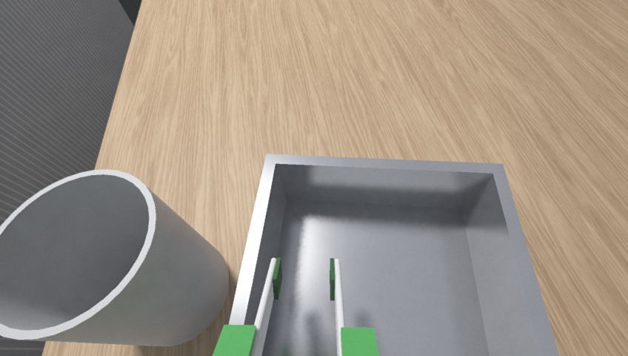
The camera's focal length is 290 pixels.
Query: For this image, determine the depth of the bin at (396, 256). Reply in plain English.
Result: Looking through the camera, the bin at (396, 256) is about 8.5 in away.
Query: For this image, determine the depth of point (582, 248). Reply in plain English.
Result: Looking through the camera, point (582, 248) is about 8.4 in away.
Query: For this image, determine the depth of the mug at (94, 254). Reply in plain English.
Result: Looking through the camera, the mug at (94, 254) is about 7.1 in away.
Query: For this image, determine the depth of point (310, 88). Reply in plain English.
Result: Looking through the camera, point (310, 88) is about 12.6 in away.
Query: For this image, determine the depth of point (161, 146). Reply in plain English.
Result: Looking through the camera, point (161, 146) is about 11.4 in away.
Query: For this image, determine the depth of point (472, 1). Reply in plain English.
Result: Looking through the camera, point (472, 1) is about 15.3 in away.
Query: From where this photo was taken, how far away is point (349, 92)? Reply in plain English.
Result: From where the picture was taken, point (349, 92) is about 12.3 in away.
